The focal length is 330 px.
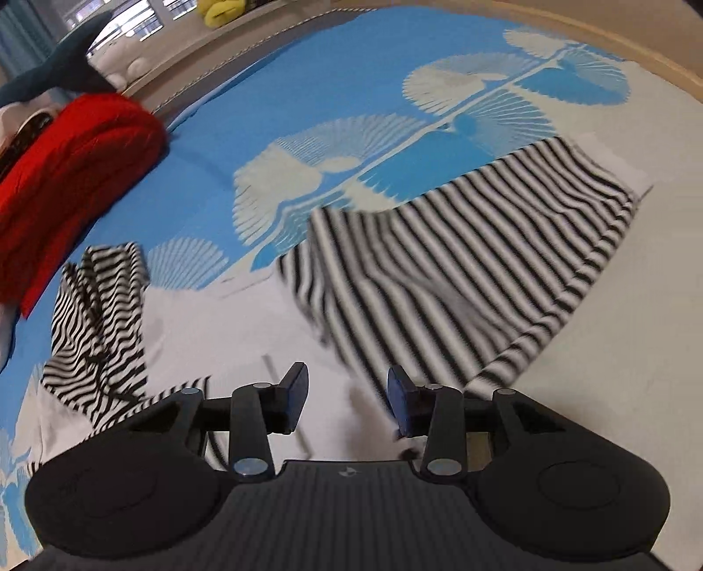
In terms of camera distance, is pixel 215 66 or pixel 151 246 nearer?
pixel 151 246

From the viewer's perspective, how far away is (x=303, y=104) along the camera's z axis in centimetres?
47.8

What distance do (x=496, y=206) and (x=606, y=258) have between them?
11.0 centimetres

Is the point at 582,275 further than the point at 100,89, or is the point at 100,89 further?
the point at 100,89

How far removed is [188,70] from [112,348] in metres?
0.99

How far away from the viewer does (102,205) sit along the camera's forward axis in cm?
54.4

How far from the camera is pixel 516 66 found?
1.257 feet

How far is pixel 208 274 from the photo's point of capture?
0.34 metres

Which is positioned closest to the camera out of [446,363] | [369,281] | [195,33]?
[446,363]

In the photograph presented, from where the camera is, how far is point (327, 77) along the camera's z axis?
0.52 m

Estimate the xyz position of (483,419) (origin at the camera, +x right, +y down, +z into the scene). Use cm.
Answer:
(3.9, 3.6, 8.5)

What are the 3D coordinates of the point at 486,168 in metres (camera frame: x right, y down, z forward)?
(0.135, -0.124, 0.284)

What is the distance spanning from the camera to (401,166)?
0.33 m

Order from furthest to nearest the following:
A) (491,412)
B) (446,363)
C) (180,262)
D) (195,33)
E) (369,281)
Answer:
1. (195,33)
2. (180,262)
3. (369,281)
4. (446,363)
5. (491,412)

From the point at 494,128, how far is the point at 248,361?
35.8 cm

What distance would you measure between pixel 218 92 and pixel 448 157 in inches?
26.41

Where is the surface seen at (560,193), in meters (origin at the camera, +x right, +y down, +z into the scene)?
(0.201, -0.096, 0.253)

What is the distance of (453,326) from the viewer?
20.0 cm

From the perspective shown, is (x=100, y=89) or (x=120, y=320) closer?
(x=120, y=320)

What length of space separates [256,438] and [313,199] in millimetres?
305

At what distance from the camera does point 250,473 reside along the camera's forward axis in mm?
55

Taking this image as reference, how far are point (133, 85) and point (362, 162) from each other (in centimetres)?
96.8

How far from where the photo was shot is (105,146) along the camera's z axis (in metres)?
0.46
